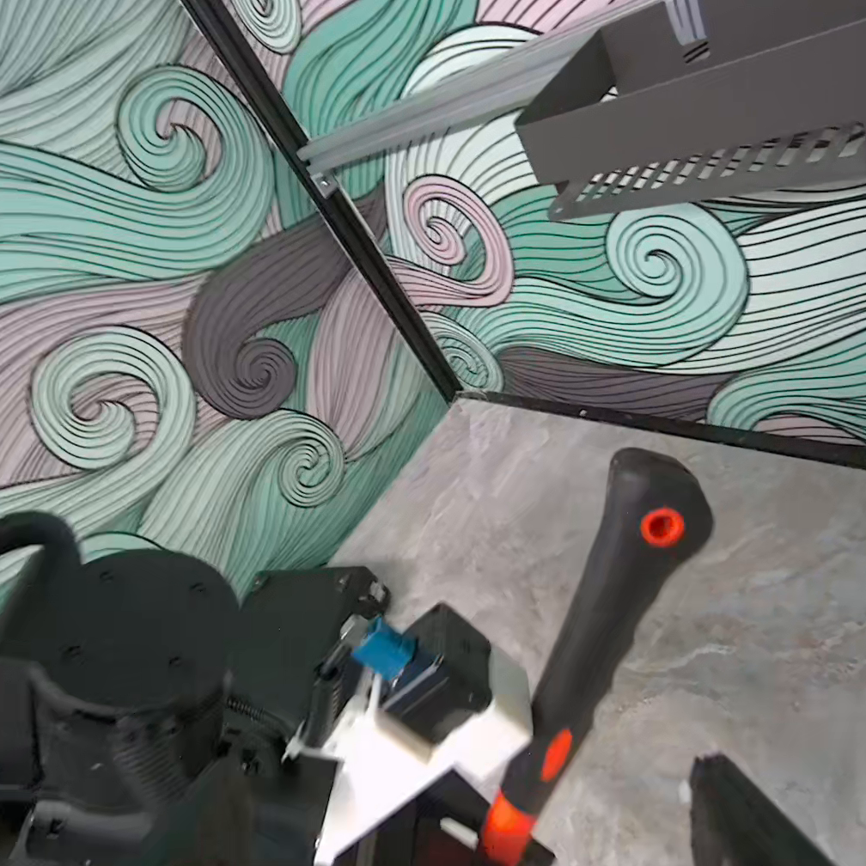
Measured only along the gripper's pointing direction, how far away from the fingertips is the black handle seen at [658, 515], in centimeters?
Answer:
9.3cm.
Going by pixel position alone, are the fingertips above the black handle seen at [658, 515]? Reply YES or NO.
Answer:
NO.
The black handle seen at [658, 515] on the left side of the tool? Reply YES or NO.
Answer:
NO.
